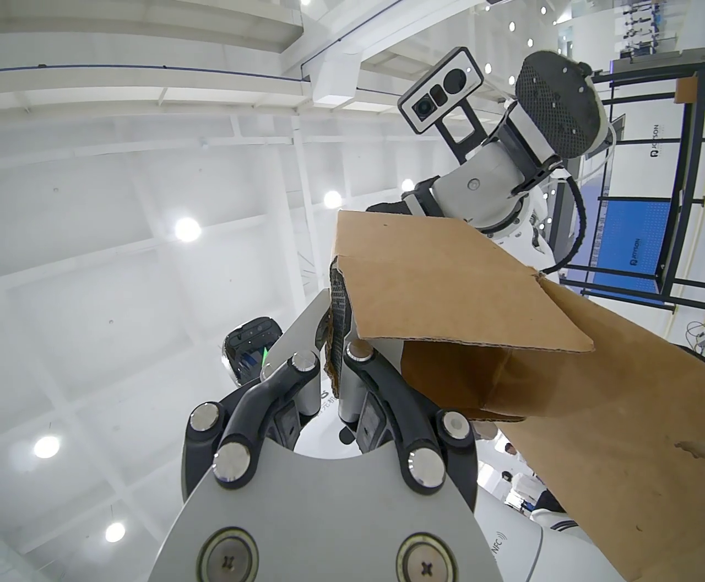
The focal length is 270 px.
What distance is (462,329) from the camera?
0.079 meters

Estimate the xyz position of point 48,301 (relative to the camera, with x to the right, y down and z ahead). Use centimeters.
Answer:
(-306.4, 11.9, 266.4)

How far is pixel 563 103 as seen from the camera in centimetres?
12.1

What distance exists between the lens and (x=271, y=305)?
385.5 centimetres

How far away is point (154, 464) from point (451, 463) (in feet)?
15.643

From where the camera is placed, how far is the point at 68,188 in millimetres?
2575

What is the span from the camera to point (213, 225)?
10.856 ft

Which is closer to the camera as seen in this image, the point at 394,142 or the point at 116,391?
the point at 116,391

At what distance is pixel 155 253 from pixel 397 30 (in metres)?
3.504

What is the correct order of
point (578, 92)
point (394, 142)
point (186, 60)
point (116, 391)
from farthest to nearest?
1. point (394, 142)
2. point (116, 391)
3. point (186, 60)
4. point (578, 92)

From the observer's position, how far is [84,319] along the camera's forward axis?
2856 mm

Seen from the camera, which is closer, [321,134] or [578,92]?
[578,92]

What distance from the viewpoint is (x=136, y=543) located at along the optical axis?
3457mm

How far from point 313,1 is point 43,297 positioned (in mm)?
4422

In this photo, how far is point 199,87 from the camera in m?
2.595

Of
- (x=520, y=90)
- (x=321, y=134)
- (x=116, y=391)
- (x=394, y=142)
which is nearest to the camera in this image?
(x=520, y=90)

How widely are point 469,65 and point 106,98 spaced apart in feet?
12.021

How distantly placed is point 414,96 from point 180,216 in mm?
3568

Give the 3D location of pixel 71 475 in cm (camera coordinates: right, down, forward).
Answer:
(-324.3, 225.5, 299.6)

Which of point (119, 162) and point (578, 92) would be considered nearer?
point (578, 92)

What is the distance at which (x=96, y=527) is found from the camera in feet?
10.476

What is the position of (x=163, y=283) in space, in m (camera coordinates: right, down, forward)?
(-2.110, -0.069, 3.169)

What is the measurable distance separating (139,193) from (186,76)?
132.8cm
